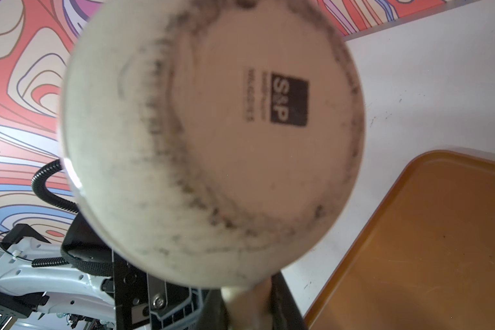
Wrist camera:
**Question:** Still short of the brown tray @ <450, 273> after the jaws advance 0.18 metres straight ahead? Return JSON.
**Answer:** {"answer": false}

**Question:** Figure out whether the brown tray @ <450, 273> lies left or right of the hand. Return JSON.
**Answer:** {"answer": "right"}

